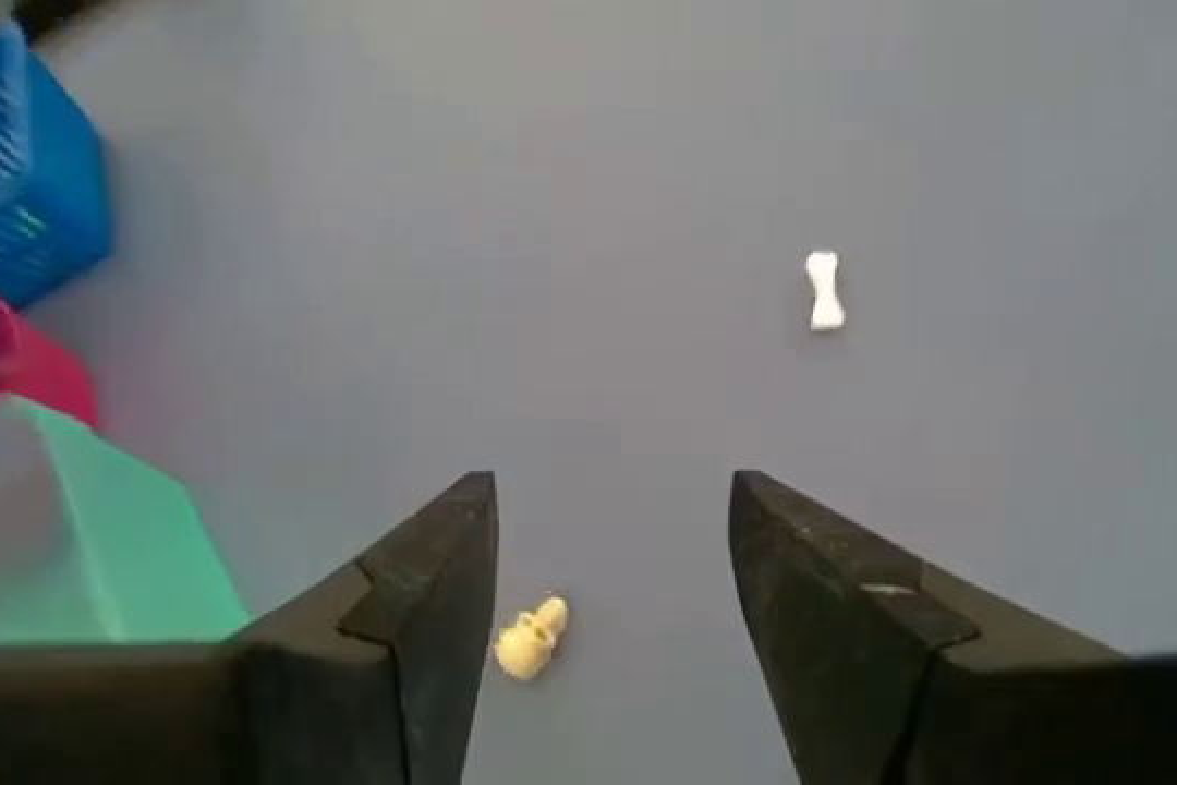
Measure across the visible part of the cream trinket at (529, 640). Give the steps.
True size ≈ 2.6 cm
Edges: (501, 669), (568, 603)
Size in the image = sqrt((568 - 501)^2 + (669 - 603)^2) = 94 px
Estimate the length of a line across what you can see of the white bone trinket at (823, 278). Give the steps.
True size ≈ 2.5 cm
Edges: (822, 251), (827, 329)
Size in the image = sqrt((827 - 822)^2 + (329 - 251)^2) = 78 px
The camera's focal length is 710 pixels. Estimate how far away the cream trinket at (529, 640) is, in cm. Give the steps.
Distance from the camera = focal length * true size / size in the image = 710 * 2.6 / 94 = 19.6 cm
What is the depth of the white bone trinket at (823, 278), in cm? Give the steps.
Distance from the camera = focal length * true size / size in the image = 710 * 2.5 / 78 = 22.8 cm
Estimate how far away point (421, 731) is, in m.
0.064
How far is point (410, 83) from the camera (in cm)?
31.7
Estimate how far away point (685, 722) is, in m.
0.192
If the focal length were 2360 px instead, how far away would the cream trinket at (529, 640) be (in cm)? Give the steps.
Distance from the camera = focal length * true size / size in the image = 2360 * 2.6 / 94 = 65.3 cm
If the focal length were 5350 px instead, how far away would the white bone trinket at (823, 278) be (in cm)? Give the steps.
Distance from the camera = focal length * true size / size in the image = 5350 * 2.5 / 78 = 171.5 cm
